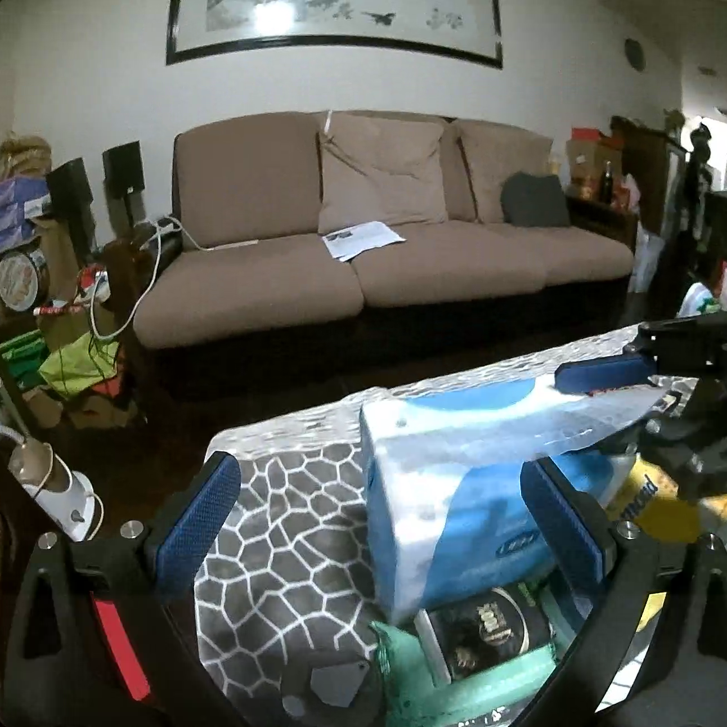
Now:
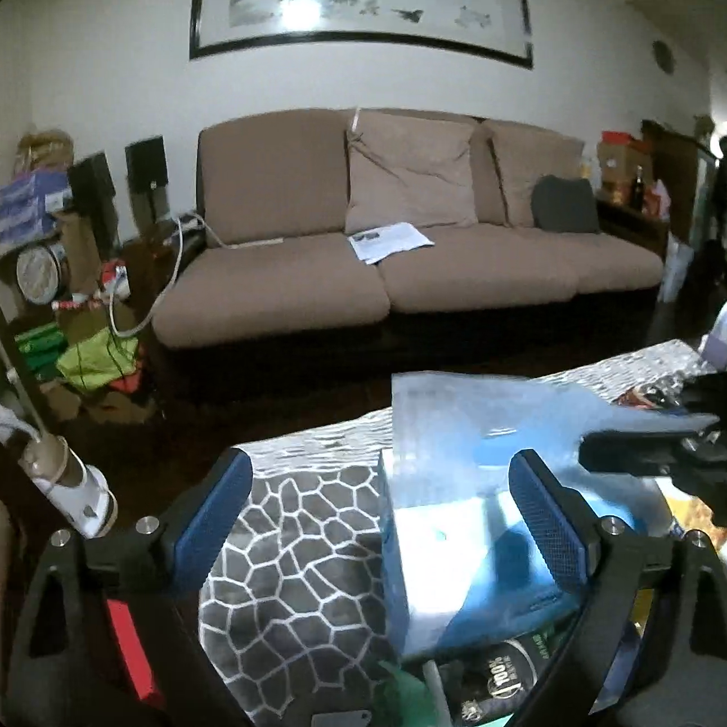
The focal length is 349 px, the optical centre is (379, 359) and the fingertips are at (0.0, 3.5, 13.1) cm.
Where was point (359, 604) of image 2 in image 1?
[348, 570]
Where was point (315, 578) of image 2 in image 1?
[305, 549]
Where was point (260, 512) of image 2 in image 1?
[248, 491]
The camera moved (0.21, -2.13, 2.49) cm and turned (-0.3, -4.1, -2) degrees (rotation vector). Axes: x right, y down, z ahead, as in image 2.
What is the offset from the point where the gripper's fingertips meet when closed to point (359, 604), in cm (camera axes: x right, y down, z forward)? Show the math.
In image 1: (348, 570)
Lens distortion: too large to triangulate
Estimated depth: about 22.5 cm
Right of the camera: about -1.6 cm
Down from the camera: about 19.3 cm
From the fingertips = (right, down, depth) - fingertips = (-1.6, 19.3, 22.5) - (0.0, 3.5, 13.1) = (-1.6, 15.8, 9.4) cm
If I closed now, would that point be between the fingertips? no
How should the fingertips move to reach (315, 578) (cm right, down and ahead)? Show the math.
In image 1: (305, 549)
Lens distortion: too large to triangulate
Estimated depth: about 24.4 cm
Right of the camera: about -5.3 cm
Down from the camera: about 18.2 cm
From the fingertips = (right, down, depth) - fingertips = (-5.3, 18.2, 24.4) - (0.0, 3.5, 13.1) = (-5.3, 14.7, 11.3) cm
If I closed now, would that point be between the fingertips? no
